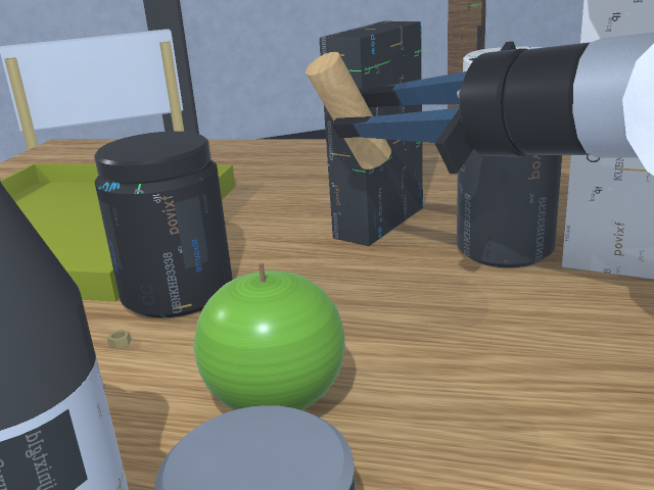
> Does the cylinder @ (346, 105) appear closer to the camera than the box @ (401, 177) in this picture? Reply YES or NO.
YES
> Between the nut @ (119, 339) and the spot at pixel (212, 464), which is at greater depth?
the nut @ (119, 339)
> distance from the box @ (401, 177) to the jar @ (164, 222) in mm? No need to be exact.
228 mm
> How much distance separates the camera from the spot at pixel (302, 477) in mm? No need to be exact.
282 mm
> How far does the jar @ (164, 222) lie from the point of view of this shot in mm? No need to be exact.
448 mm
> does the spot at pixel (168, 45) exceed 4000 mm in distance from the camera
Reply YES or NO.
NO
